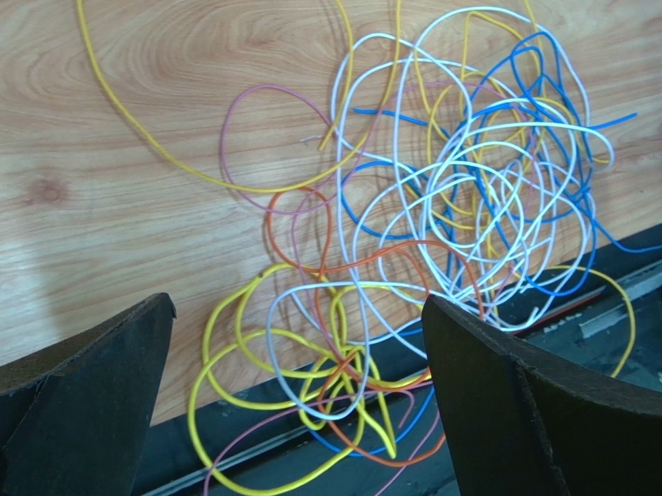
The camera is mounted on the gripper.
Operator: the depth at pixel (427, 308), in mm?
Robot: 148 mm
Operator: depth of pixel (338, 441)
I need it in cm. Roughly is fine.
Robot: 25 cm
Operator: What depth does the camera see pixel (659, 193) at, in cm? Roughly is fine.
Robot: 39 cm
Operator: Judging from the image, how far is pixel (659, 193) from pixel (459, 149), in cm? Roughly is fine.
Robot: 22 cm
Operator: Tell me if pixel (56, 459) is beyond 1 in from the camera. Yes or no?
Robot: yes
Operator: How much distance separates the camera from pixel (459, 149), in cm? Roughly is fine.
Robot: 28 cm
